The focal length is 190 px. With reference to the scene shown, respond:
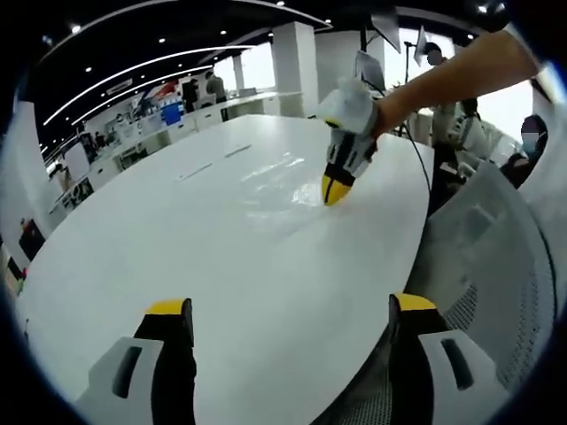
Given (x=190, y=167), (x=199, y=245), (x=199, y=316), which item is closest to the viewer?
(x=199, y=316)

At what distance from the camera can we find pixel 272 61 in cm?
365.3

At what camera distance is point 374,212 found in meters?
0.32

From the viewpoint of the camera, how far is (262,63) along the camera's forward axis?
3.91 metres

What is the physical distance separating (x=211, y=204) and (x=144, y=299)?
0.774 ft

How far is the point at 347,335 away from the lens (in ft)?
0.54

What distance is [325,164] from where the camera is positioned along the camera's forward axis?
1.547 feet

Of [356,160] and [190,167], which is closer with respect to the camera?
[356,160]

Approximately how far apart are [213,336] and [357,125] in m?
0.32

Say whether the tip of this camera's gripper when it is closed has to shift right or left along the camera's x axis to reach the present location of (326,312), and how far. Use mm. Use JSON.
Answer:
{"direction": "right", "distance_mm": 46}

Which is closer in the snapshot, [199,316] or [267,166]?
[199,316]

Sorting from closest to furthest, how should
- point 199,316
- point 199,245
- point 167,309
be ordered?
point 167,309 → point 199,316 → point 199,245

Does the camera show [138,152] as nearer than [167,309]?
No

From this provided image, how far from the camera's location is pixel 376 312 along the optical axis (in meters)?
0.18

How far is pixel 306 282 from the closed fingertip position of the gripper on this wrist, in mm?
110

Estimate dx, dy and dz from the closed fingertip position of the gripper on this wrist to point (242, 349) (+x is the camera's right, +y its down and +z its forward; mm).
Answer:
(-48, 98, 37)

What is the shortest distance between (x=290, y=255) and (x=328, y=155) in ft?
0.58

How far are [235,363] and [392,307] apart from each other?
0.558 feet

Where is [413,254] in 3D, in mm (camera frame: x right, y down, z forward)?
(188, 62, 233)

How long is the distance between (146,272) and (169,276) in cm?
5.8

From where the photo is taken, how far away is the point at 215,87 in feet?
10.43

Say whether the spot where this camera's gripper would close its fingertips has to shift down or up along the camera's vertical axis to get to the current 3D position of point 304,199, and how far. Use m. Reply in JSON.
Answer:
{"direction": "up", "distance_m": 0.077}

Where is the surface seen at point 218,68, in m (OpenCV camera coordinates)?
(-2.331, -4.797, 4.524)

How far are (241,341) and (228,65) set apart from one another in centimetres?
673.6

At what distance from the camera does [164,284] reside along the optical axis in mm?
226

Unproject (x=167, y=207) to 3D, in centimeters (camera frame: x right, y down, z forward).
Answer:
(-29.1, -1.4, 38.5)

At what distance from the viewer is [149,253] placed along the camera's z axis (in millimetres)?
275
